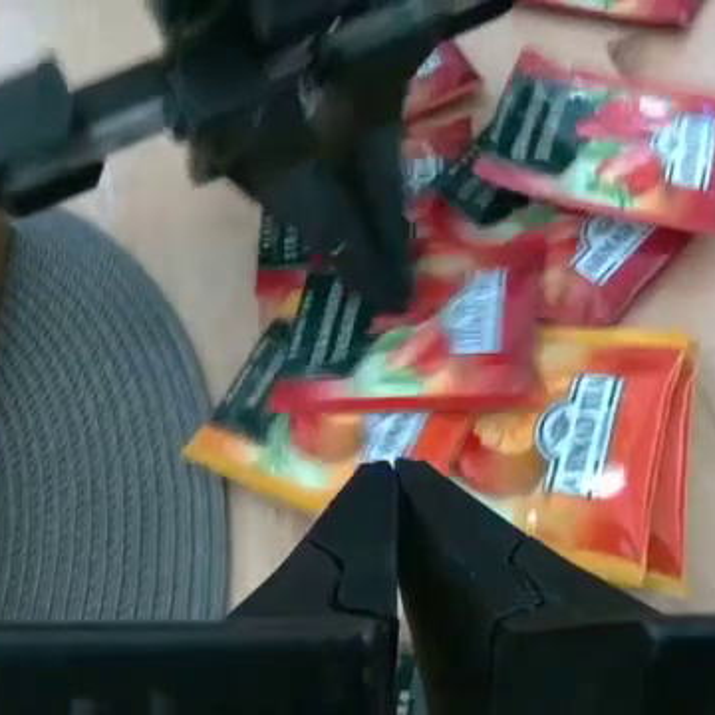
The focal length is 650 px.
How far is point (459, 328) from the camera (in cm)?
17.9
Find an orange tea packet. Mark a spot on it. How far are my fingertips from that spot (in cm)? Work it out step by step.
Where the fingertips would meet: at (387, 477), depth ≈ 11.0 cm
Orange tea packet: at (557, 463), depth ≈ 15.3 cm
Ahead = object depth − fingertip depth = 15.3 − 11.0 = 4.3 cm
Right of the fingertips ≈ 4.5 cm
Down from the fingertips ≈ 0.4 cm
Distance = √(ahead² + right² + down²) = √(4.3² + 4.5² + 0.4²) = 6.2 cm
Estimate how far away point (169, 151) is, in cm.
26.7
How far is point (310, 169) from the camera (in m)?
0.181
